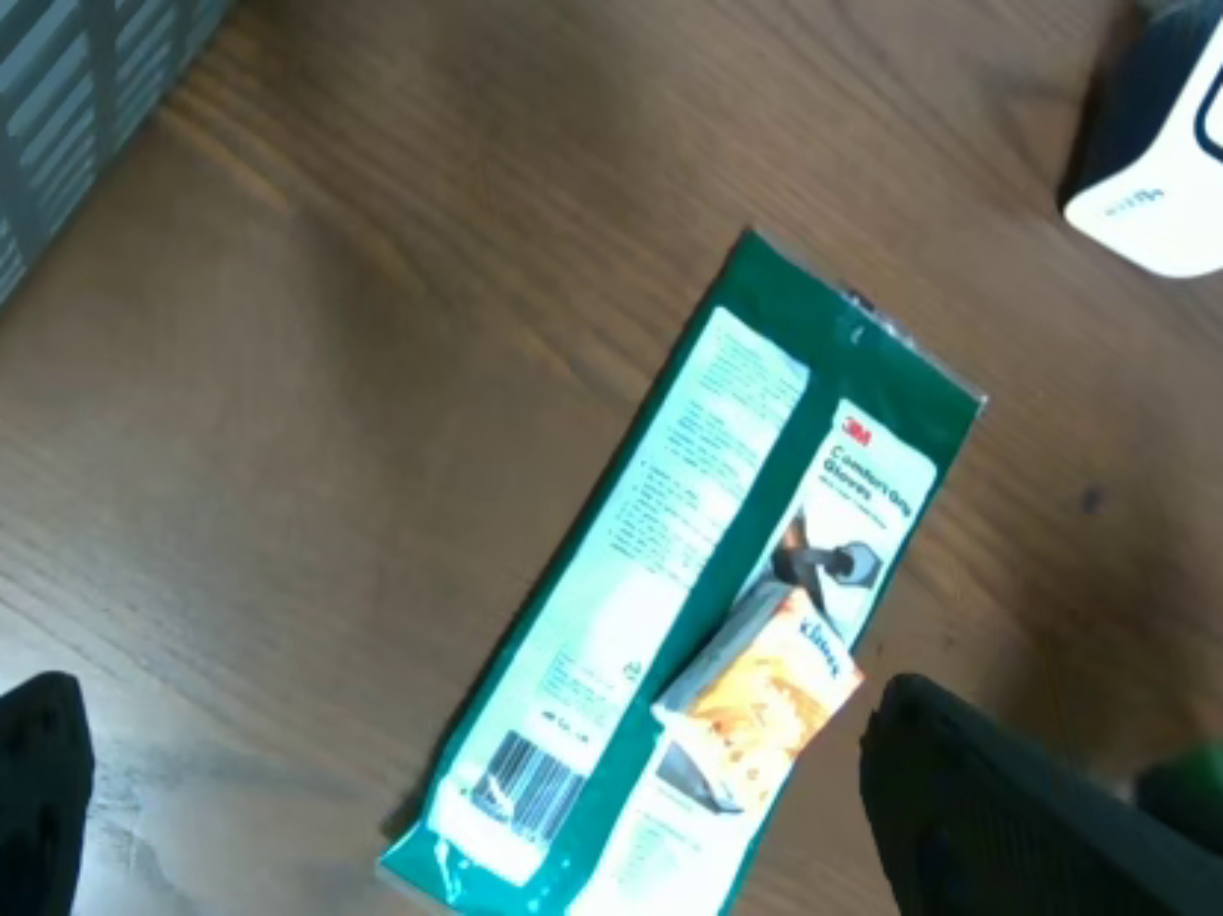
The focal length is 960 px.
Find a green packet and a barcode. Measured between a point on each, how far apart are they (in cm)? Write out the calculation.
Green packet: at (802, 424), depth ≈ 41.5 cm
Barcode: at (524, 796), depth ≈ 36.0 cm
Difference across the image ≈ 18.4 cm
Depth difference = 41.5 - 36.0 = 5.5 cm
Total distance = √(difference across the image² + depth difference²) = √(18.4² + 5.5²) = 19.2 cm
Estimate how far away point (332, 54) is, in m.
0.387
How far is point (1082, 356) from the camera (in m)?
0.478
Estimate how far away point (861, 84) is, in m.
0.459
